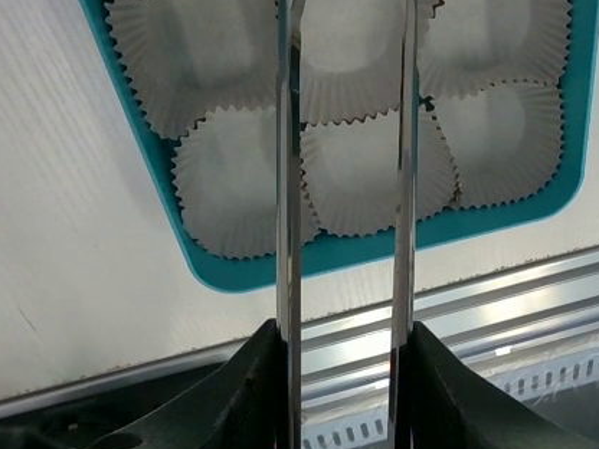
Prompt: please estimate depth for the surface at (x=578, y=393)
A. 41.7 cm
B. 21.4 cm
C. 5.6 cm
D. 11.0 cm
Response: A

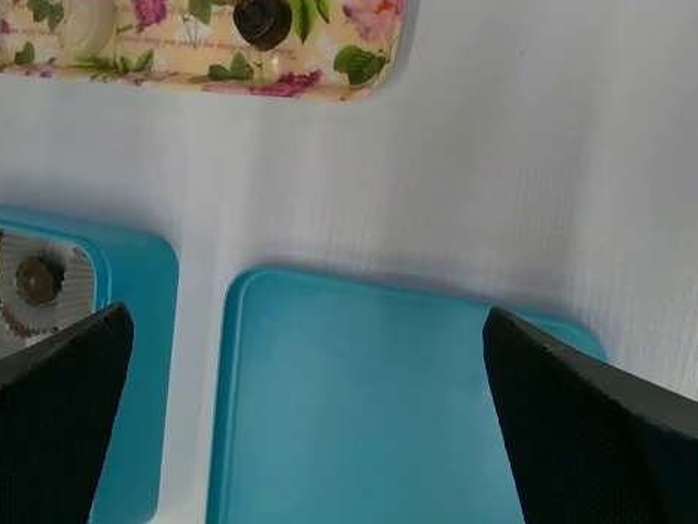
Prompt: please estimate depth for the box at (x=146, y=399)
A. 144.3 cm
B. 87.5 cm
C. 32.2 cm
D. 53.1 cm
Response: C

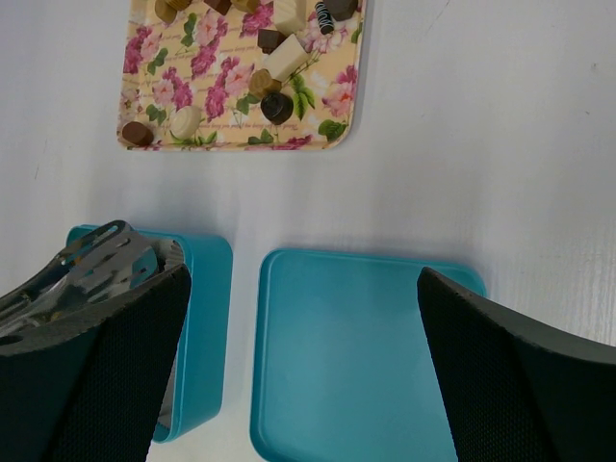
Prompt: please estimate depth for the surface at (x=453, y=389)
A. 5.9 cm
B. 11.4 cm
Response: B

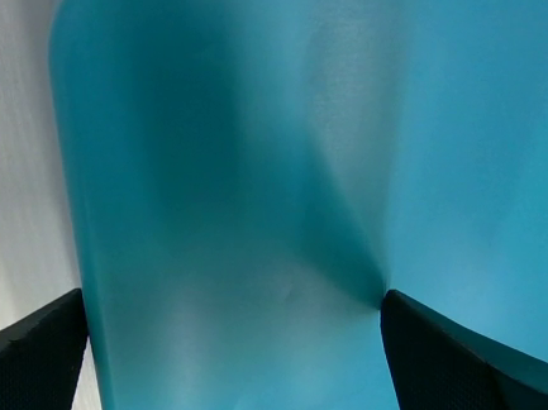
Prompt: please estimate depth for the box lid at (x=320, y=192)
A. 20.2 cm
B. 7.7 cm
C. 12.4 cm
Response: C

